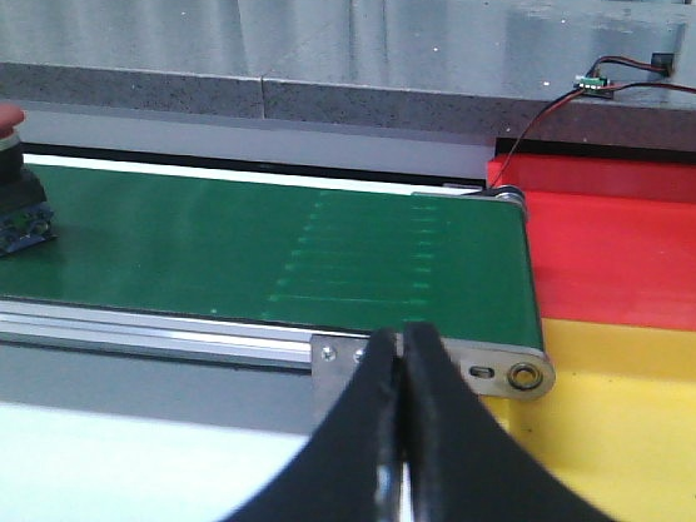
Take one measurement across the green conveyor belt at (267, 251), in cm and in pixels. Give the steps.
True size ≈ 27.4 cm
Opposite edges: (57, 232), (529, 275)
Apparent size = √((529 - 57)² + (275 - 232)²) = 474 px
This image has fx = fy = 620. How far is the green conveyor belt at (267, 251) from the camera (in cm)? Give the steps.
Depth = focal length × true size / apparent size = 620 × 27.4 / 474 = 35.8 cm
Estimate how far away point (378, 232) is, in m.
0.377
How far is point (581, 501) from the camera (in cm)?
6.3
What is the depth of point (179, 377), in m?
0.356
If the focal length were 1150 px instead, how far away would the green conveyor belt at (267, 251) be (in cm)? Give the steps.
Depth = focal length × true size / apparent size = 1150 × 27.4 / 474 = 66.5 cm
